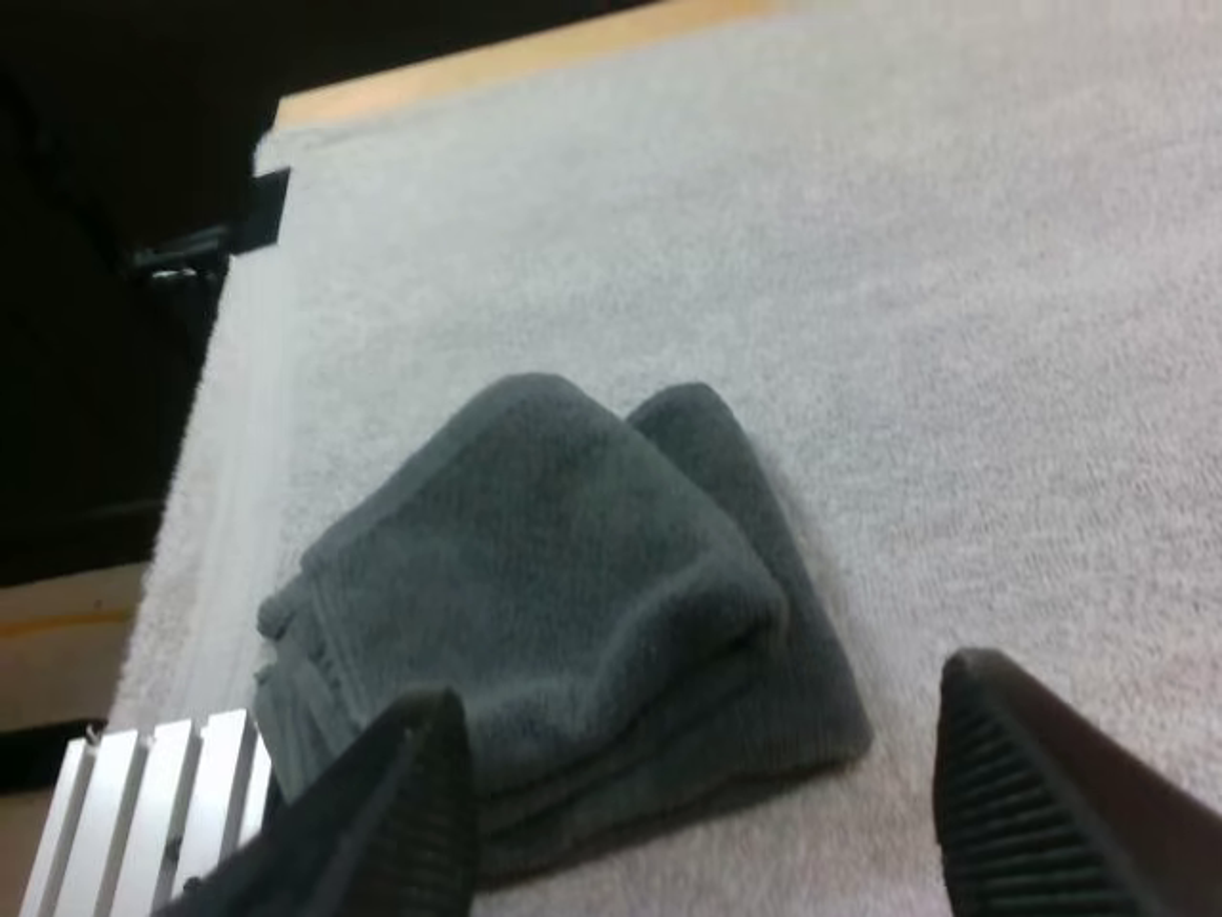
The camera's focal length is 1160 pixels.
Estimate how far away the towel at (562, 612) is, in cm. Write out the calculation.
Actual size ~ 15.1 cm
Opposite edges: (260, 725), (786, 529)
Size in the image = sqrt((786 - 260)**2 + (725 - 529)**2) = 561 px
Depth = focal length * actual size / size in the image = 1160 * 15.1 / 561 = 31.2 cm
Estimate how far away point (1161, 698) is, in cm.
27.6
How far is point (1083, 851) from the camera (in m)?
0.08
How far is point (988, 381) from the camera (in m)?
0.36
